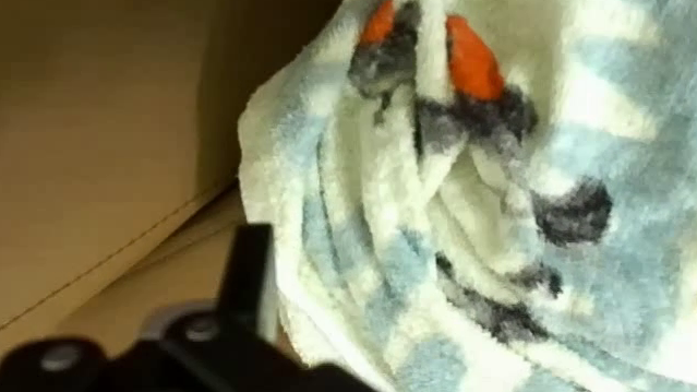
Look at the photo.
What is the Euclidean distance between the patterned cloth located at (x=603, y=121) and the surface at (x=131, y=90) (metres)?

0.159

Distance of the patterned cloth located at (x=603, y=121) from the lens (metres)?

0.224

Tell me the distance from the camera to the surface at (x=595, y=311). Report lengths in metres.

0.234

